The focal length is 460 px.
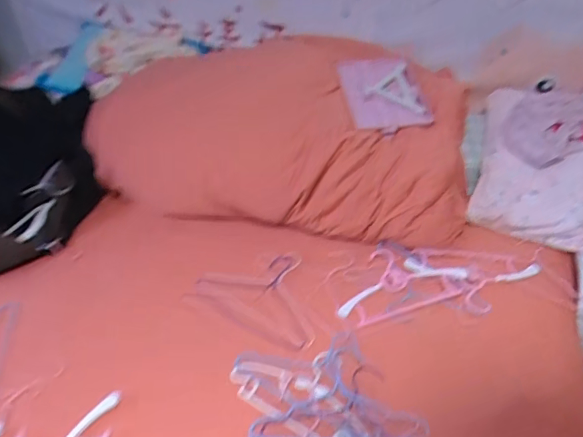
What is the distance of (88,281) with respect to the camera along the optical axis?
1.11 metres

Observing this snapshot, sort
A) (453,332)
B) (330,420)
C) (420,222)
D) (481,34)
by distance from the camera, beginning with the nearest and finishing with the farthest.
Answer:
1. (330,420)
2. (453,332)
3. (420,222)
4. (481,34)

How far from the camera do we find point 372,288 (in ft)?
3.26

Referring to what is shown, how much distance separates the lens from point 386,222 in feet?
3.44

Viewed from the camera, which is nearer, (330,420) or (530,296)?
(330,420)

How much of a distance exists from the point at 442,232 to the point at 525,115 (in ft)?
1.27

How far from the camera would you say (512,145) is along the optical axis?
111.8cm

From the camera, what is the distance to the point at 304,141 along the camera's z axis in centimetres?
105.9

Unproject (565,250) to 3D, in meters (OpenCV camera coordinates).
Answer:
(0.645, 0.076, 1.051)

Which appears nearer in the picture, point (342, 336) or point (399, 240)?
point (342, 336)

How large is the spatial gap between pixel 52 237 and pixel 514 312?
1.07m

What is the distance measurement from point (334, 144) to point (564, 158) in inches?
21.84

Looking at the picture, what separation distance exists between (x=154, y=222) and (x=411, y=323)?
2.285 ft

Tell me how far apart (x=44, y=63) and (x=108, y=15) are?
1.220ft

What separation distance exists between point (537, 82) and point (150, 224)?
3.604 ft

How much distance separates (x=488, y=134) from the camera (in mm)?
1167

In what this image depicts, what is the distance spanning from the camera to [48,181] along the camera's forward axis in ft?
4.03

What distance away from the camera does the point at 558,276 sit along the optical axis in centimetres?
101.8

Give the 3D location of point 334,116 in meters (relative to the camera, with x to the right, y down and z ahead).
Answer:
(0.105, -0.250, 1.131)

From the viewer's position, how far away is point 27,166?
1.52 metres

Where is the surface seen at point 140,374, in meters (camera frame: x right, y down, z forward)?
(-0.278, 0.290, 0.883)

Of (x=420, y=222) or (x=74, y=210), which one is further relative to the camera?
(x=74, y=210)

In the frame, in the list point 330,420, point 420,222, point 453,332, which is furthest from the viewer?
point 420,222
